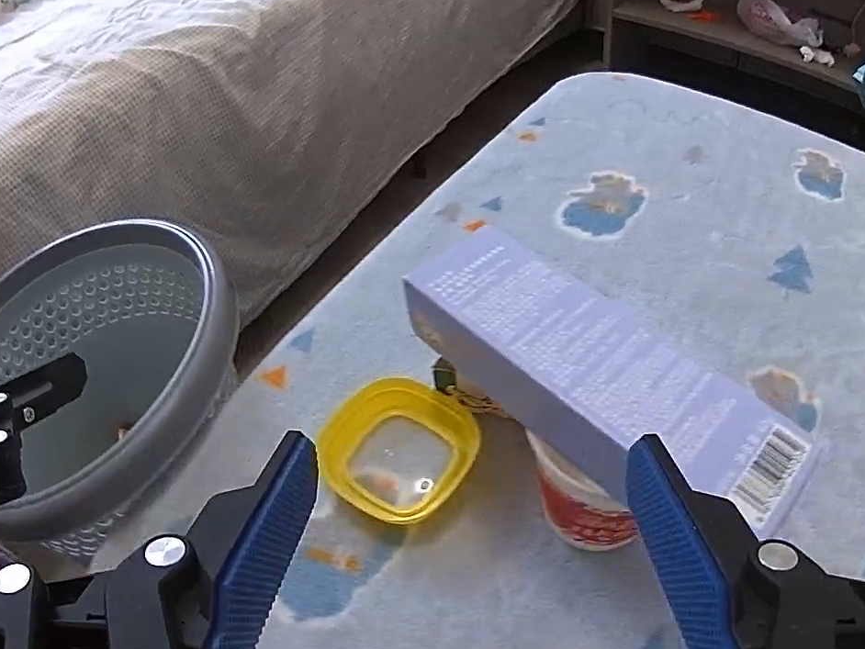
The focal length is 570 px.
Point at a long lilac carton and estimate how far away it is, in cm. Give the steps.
Position in the image: (571, 361)
Edges: (558, 451), (643, 324)
Apparent span = √((643 − 558)² + (451 − 324)²) = 153 px
Real span ≈ 5.0 cm
Depth = focal length × real span ÷ apparent span = 570 × 5.0 ÷ 153 = 18.6 cm
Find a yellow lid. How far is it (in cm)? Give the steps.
Position in the image: (398, 447)
Edges: (338, 409), (455, 487)
Apparent span = √((455 − 338)² + (487 − 409)²) = 141 px
Real span ≈ 7.0 cm
Depth = focal length × real span ÷ apparent span = 570 × 7.0 ÷ 141 = 28.3 cm
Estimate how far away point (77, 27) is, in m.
0.732
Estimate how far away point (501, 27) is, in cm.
114.4
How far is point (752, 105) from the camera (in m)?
1.341
